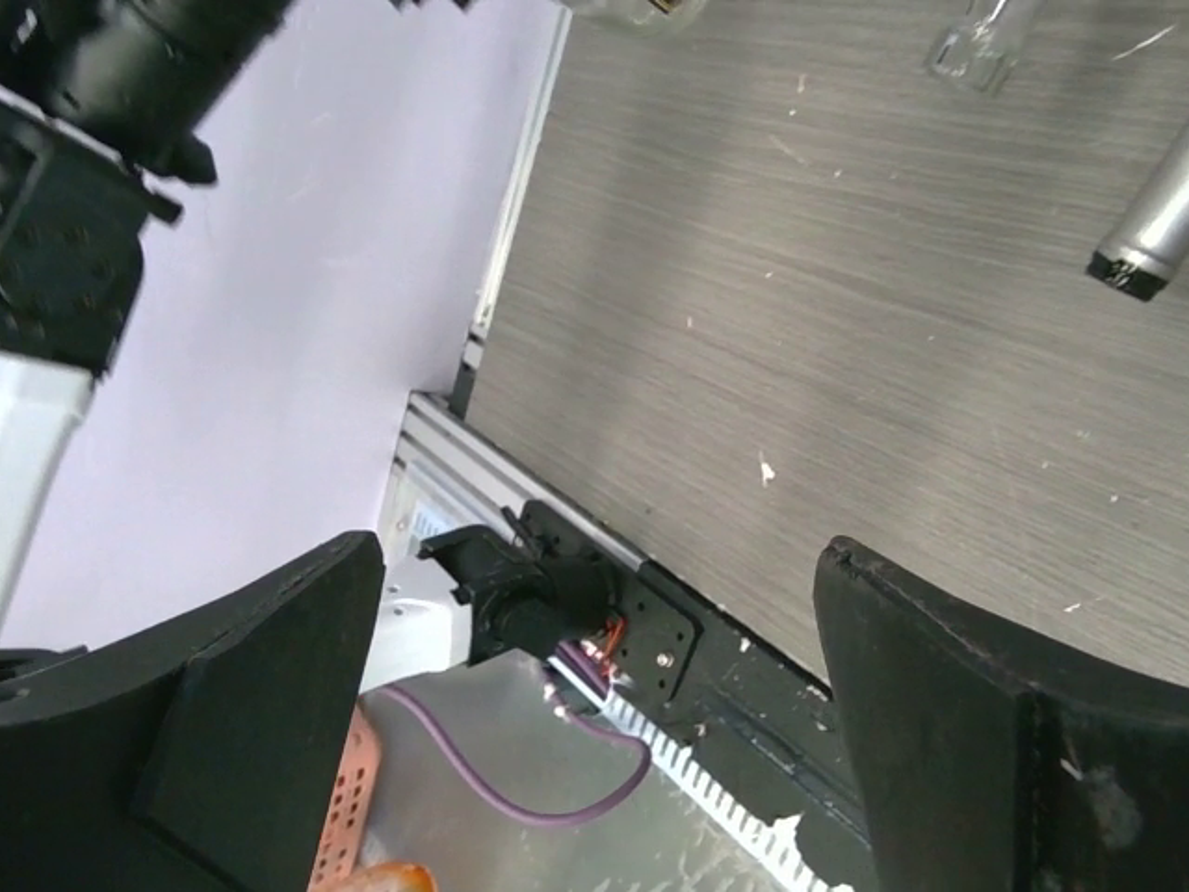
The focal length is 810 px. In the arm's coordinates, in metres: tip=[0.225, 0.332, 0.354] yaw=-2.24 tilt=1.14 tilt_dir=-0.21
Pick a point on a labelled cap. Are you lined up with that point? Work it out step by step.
Labelled cap: pixel (1117, 274)
Where the gripper would land, going straight down: (1089, 528)
Offset right in the picture ≈ 0.037 m
Offset up in the picture ≈ 0.098 m
Picture right, in the arm's axes = (cos(yaw), sin(yaw)) = (cos(-2.24), sin(-2.24)) = (-0.620, -0.784)
Picture up, in the arm's axes = (-sin(yaw), cos(yaw)) = (0.784, -0.620)
Move = offset right × picture right + offset up × picture up = 0.037 × (-0.620, -0.784) + 0.098 × (0.784, -0.620) = (0.054, -0.090) m
Target = tip + move = (0.225, 0.332) + (0.054, -0.090) = (0.279, 0.242) m
Length of the move = √(0.054² + (-0.090)²) = 0.105 m
Lined up (within 0.02 m)? 0.105 ≥ 0.02, so no
